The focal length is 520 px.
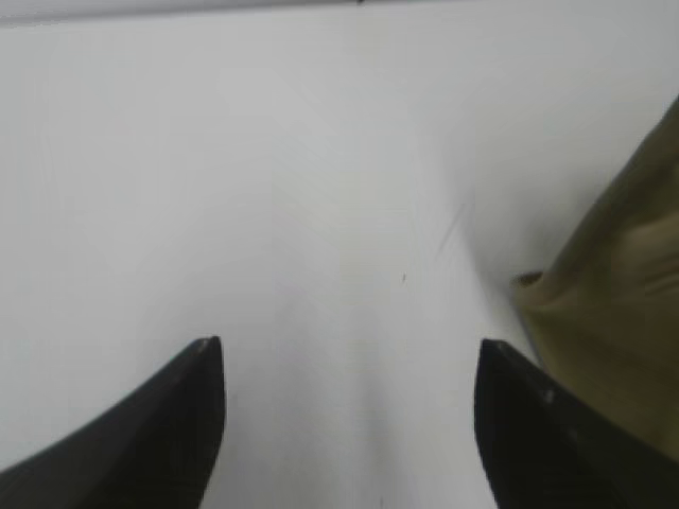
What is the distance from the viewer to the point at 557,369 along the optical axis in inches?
10.07

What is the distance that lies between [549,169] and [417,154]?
0.085m

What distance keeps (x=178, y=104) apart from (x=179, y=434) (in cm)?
31.5

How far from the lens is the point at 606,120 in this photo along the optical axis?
362 millimetres

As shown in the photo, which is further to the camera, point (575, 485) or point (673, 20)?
point (673, 20)

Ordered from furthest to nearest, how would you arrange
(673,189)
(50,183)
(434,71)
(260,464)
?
(434,71) > (50,183) > (260,464) > (673,189)

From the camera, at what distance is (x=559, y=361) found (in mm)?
254

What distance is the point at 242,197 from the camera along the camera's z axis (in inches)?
12.85

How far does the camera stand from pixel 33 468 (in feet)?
0.226

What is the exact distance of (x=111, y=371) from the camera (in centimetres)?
26.9

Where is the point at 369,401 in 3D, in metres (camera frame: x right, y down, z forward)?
(0.015, 0.082, 0.262)

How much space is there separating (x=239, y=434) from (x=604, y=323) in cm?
17.3

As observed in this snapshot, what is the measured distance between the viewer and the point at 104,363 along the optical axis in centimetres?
27.1

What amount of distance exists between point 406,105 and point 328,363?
0.636 feet

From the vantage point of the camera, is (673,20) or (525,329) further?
(673,20)

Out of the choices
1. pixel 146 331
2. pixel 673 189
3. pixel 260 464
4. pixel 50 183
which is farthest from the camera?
pixel 50 183

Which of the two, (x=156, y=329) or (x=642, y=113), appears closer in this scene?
(x=156, y=329)

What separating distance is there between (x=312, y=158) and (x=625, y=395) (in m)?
0.219

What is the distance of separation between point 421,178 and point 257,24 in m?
0.191

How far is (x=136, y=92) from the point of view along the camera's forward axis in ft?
1.225

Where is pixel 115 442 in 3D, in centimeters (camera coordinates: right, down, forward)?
(-3.2, 3.0, 7.6)

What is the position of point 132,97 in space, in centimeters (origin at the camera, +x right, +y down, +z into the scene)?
(-14.6, -9.9, 37.1)

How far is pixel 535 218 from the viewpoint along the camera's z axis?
319 mm
